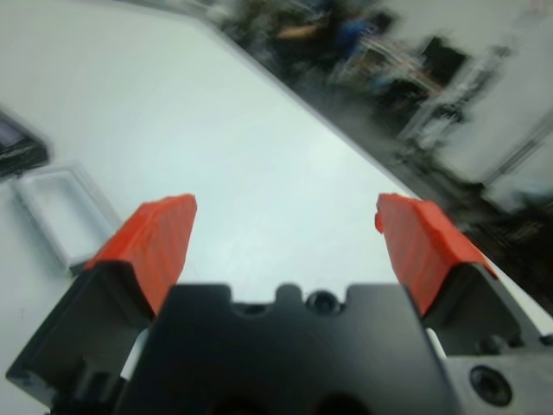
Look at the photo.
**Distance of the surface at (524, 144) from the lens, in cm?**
219.4

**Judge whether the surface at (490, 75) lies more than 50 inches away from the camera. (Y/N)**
Y

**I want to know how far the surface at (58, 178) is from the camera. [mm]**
220

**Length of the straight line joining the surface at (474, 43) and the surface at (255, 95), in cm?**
296.7

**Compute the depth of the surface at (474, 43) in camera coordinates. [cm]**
236.6

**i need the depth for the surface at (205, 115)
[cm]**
41.4

